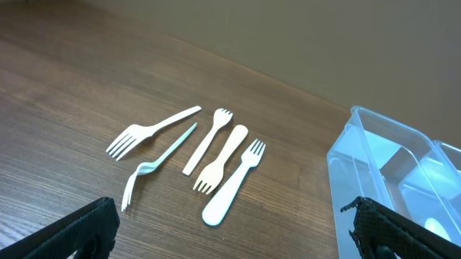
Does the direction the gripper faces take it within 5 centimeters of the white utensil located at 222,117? No.
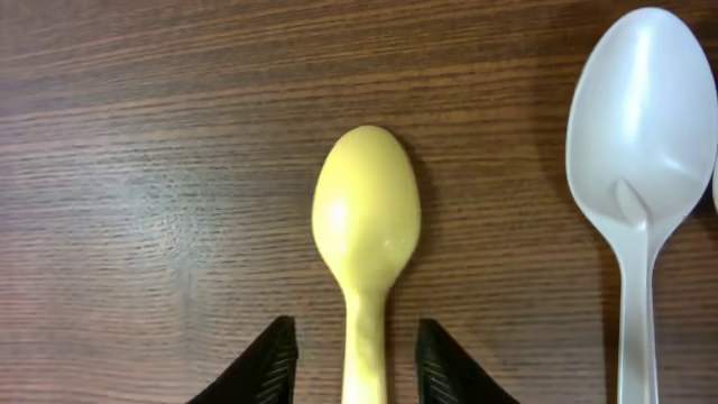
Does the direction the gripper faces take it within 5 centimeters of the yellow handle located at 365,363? Yes.
